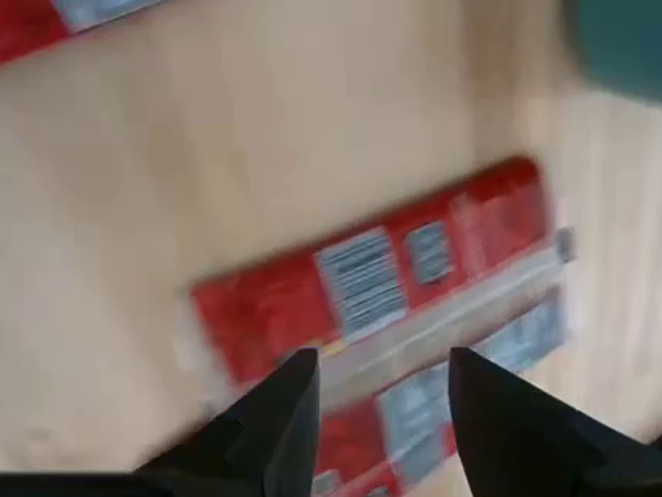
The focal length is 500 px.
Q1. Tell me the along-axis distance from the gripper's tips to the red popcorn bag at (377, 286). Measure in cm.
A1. ~9.3 cm

